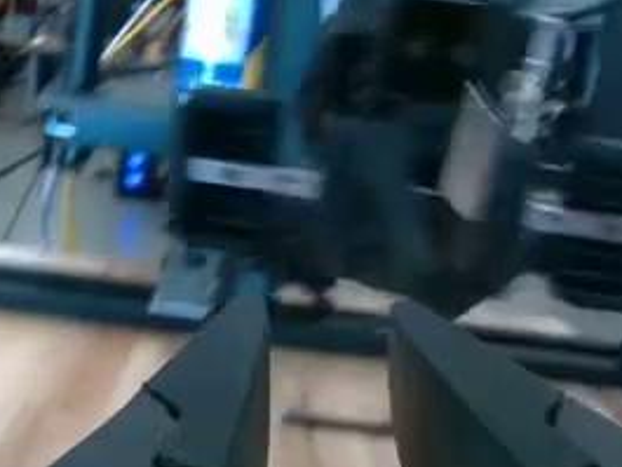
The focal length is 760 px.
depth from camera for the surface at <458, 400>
7.9 cm
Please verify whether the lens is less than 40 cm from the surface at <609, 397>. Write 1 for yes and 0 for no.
0
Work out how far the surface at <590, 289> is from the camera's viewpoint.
29.4 cm
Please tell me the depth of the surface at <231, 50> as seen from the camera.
91.3 cm
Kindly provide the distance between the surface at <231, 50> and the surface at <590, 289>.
69.5 cm
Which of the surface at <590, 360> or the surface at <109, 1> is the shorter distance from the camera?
the surface at <590, 360>
